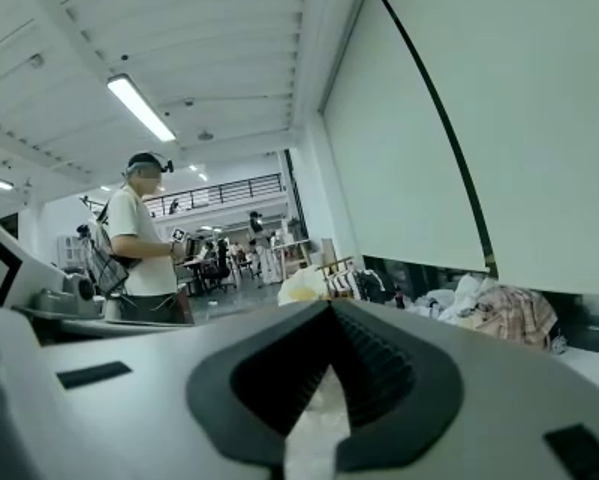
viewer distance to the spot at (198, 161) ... 3.5 m
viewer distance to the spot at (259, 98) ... 2.5 m
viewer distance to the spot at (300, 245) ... 4.0 m
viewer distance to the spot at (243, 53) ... 1.7 m
